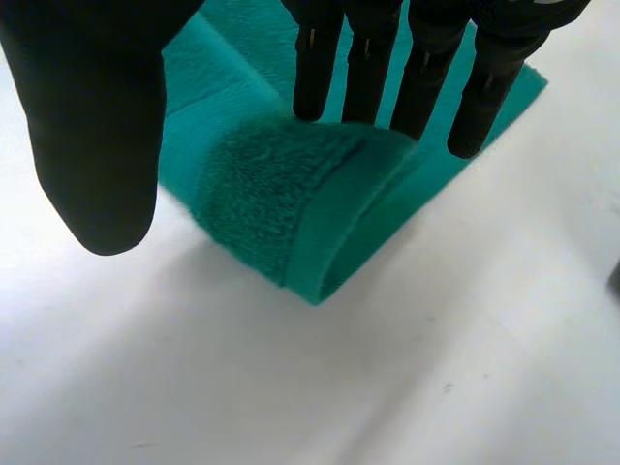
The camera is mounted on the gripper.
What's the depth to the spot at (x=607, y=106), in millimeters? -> 343 mm
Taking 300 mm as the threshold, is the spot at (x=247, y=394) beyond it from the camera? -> no
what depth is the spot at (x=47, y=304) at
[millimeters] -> 158 mm
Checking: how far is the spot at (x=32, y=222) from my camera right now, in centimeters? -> 17.1 cm
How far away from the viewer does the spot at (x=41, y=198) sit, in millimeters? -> 178 mm
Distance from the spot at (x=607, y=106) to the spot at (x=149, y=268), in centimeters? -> 40.6 cm
